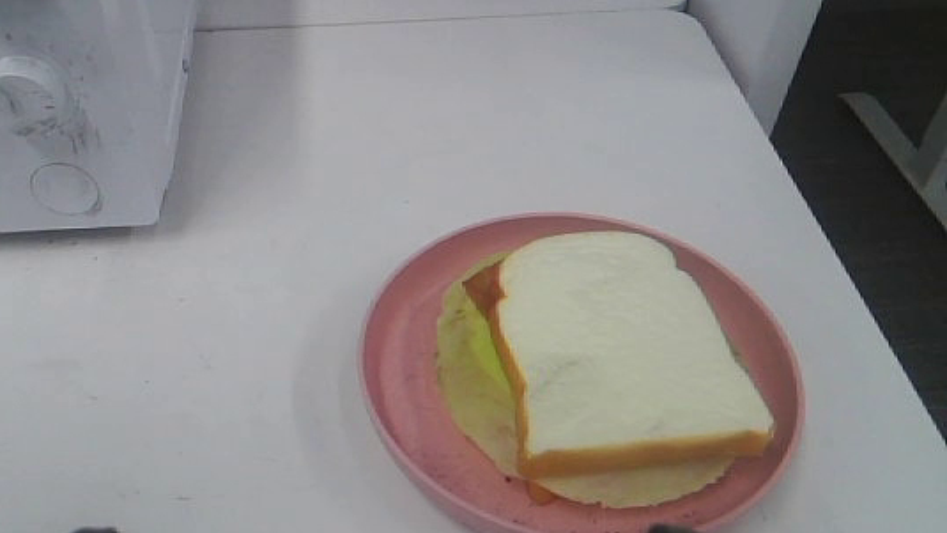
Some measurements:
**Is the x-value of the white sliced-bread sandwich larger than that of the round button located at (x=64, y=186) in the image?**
Yes

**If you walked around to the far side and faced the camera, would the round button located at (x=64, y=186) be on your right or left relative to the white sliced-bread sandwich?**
Right

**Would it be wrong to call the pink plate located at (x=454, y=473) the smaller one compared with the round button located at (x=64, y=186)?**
Yes

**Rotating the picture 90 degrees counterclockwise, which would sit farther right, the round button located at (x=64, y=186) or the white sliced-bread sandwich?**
The white sliced-bread sandwich

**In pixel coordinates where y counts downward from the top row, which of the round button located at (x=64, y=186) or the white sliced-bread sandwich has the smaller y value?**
The round button

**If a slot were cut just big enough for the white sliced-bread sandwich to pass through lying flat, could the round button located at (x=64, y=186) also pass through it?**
Yes

